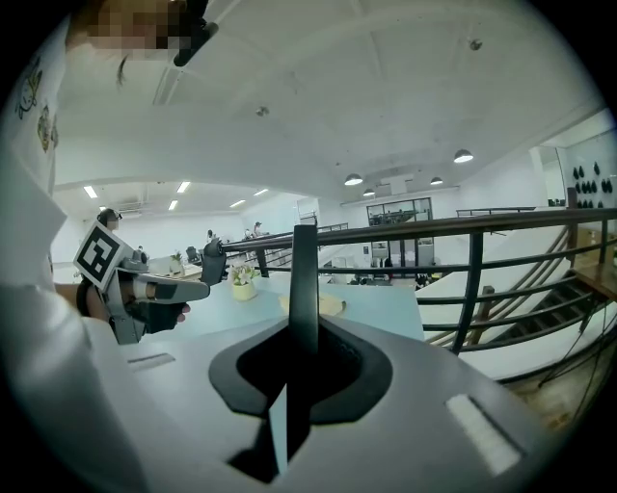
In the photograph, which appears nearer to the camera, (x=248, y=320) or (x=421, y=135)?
(x=248, y=320)

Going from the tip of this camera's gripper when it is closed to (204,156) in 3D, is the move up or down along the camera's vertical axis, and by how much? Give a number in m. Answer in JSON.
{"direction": "up", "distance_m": 1.443}

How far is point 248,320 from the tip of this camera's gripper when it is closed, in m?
0.505

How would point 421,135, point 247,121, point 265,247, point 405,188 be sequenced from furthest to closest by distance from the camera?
point 405,188, point 421,135, point 247,121, point 265,247

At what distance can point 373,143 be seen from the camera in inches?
133.21

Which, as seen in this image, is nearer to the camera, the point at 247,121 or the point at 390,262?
the point at 247,121

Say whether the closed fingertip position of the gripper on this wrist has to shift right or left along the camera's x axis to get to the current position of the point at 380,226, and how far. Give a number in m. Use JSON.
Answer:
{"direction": "right", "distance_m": 0.361}

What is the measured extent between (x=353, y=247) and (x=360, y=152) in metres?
4.043

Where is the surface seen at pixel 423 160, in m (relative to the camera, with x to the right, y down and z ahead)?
(4.037, -2.942, 3.846)

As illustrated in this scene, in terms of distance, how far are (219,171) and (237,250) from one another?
1.755 m

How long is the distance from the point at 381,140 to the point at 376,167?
1.384 m

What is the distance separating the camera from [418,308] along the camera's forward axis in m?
0.386

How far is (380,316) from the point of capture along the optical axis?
0.405 metres

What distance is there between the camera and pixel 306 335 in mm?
74

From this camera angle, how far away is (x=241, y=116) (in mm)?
1773

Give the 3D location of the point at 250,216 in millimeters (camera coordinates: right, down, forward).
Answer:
(-2731, -1355, 6578)

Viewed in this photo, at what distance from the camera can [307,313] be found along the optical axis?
3.10 inches

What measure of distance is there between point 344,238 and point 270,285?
1.673ft

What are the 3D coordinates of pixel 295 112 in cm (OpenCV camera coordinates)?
(-22.3, -242.5, 211.0)

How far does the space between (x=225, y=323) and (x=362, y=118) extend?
400.4 centimetres

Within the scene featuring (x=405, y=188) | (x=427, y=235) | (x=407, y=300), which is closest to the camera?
(x=407, y=300)

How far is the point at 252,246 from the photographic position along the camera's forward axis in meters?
1.192

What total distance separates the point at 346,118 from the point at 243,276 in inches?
141.00

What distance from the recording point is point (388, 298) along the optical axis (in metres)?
0.491

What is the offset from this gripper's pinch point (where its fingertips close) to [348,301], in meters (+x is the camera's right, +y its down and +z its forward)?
(0.165, 0.169, 0.424)

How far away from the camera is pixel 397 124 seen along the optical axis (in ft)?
8.570

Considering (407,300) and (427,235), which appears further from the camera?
(427,235)
